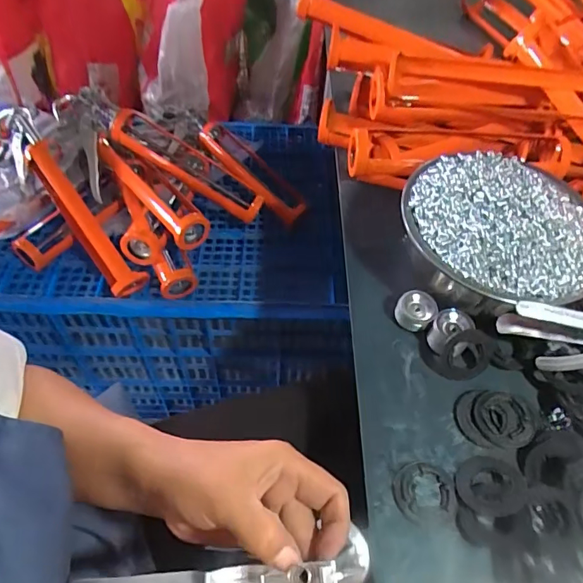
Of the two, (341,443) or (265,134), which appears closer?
(341,443)

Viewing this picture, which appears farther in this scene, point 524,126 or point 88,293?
point 88,293

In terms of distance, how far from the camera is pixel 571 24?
0.65 metres

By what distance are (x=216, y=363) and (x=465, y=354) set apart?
0.48 meters

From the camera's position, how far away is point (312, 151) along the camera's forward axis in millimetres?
894

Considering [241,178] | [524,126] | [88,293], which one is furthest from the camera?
[241,178]

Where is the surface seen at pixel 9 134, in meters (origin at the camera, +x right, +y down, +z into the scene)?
(-0.424, -0.236, 0.706)

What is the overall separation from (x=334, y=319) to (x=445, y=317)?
0.27 m

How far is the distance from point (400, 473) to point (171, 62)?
2.752ft

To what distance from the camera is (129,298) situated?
0.67 m

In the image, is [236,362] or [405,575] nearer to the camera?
[405,575]

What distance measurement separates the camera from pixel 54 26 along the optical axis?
0.93 metres

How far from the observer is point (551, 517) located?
13.47 inches

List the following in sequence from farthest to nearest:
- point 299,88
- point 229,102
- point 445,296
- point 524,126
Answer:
point 229,102 > point 299,88 > point 524,126 > point 445,296

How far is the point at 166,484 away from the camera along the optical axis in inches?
10.83

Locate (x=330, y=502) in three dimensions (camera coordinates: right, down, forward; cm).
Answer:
(2.3, 12.5, 27.8)

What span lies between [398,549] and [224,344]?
47.6 cm

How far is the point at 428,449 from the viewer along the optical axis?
380 mm

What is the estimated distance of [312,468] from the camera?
28.7 centimetres

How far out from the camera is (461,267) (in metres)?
0.39

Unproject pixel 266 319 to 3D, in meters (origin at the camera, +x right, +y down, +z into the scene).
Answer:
(-0.036, 0.040, 0.675)

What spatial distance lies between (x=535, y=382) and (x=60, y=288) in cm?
63.0

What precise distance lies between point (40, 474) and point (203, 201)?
56.7 cm
